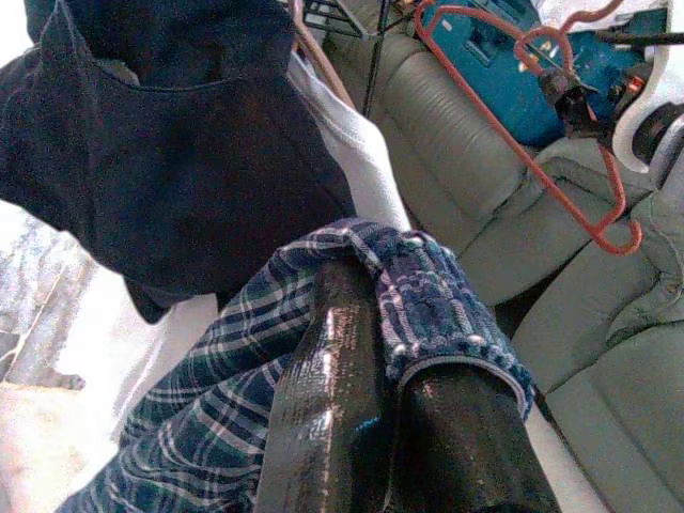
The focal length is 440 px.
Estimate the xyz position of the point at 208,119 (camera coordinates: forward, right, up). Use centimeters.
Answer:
(20.9, -6.6, 6.7)

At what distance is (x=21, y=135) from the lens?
249 millimetres

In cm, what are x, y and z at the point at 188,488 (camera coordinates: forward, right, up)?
(10.6, -3.8, -5.6)

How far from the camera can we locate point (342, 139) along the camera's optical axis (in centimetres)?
21.9

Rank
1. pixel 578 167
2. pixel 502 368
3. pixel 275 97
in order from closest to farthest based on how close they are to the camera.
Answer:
1. pixel 502 368
2. pixel 275 97
3. pixel 578 167

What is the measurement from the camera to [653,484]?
858 mm

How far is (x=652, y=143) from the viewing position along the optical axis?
1.025 feet

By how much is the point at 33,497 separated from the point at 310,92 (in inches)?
30.54

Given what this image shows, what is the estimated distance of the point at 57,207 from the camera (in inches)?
10.51

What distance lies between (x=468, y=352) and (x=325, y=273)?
0.114 ft

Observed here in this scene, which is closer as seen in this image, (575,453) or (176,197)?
(176,197)

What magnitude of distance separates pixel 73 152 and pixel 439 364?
0.821 feet

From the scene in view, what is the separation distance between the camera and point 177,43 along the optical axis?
0.684ft

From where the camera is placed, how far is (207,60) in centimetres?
20.6

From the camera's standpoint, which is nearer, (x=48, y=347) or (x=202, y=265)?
(x=202, y=265)

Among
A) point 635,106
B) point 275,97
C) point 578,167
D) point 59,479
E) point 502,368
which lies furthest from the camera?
point 578,167

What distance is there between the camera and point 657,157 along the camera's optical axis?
309 millimetres

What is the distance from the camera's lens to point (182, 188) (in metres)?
0.226

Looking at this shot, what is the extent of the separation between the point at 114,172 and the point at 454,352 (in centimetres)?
22.1

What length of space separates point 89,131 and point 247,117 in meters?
0.083

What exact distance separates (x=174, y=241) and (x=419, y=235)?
0.190 meters

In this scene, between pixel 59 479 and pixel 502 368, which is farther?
pixel 59 479

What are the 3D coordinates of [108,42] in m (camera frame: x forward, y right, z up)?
(0.217, -0.119, 0.108)
